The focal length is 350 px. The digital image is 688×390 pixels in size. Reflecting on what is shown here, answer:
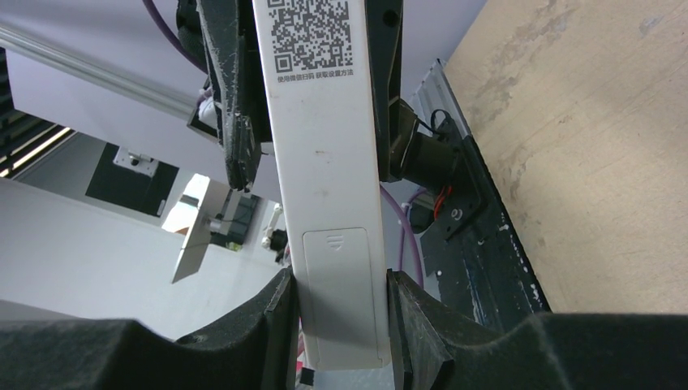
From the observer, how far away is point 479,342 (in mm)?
42

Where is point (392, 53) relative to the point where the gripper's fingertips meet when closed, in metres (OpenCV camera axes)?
(0.021, -0.093, 0.012)

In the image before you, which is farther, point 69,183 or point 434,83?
point 69,183

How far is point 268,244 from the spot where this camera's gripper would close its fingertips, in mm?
1508

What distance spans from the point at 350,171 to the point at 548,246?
0.240 m

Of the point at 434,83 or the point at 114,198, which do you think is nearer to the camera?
the point at 434,83

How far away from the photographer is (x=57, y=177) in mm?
2652

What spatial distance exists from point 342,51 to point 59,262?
125.14 inches

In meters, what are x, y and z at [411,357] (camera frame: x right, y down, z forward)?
(0.014, 0.037, 0.083)

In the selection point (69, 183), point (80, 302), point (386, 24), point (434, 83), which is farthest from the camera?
point (69, 183)

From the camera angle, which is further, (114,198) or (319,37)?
(114,198)

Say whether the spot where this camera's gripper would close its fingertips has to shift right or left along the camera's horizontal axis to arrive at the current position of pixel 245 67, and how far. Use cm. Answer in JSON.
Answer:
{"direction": "left", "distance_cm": 4.3}

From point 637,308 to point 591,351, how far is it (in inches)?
9.55

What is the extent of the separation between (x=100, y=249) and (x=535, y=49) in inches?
120.37

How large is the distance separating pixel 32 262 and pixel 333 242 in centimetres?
321.0

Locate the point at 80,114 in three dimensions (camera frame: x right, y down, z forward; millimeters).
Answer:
(-662, -208, 853)

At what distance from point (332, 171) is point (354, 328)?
6.1 cm

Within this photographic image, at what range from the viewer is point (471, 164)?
43.1 centimetres

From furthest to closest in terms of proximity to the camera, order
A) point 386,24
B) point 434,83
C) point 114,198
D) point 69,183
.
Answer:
1. point 69,183
2. point 114,198
3. point 434,83
4. point 386,24

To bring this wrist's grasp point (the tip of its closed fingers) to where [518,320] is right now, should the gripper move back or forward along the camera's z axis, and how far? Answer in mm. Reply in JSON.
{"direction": "forward", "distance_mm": 139}

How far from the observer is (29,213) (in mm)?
2508

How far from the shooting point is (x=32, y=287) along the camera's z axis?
93.35 inches

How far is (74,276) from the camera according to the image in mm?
2473

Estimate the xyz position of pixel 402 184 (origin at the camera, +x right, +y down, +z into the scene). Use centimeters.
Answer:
(9.0, -2.6, 60.7)

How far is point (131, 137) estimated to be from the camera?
900 millimetres

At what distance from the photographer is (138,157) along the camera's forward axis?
44.44 inches

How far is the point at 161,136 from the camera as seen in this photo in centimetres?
87.7
